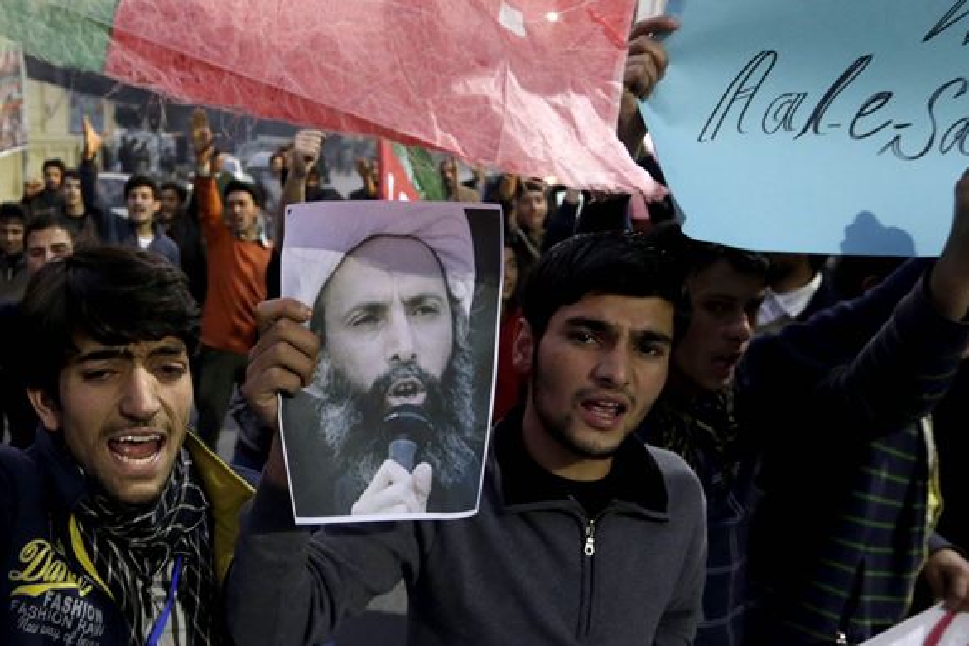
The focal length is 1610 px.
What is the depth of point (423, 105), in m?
1.690
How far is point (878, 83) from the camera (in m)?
2.091
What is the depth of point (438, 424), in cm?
181.8
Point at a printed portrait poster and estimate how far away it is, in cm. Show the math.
Pixel: (393, 358)
Opposite edges: (380, 520), (403, 202)
Size in the image = sqrt((403 - 380)^2 + (520 - 202)^2) = 319 px
True size ≈ 35.6 cm
Distance from the camera = focal length * true size / size in the image = 1610 * 35.6 / 319 = 179.7 cm
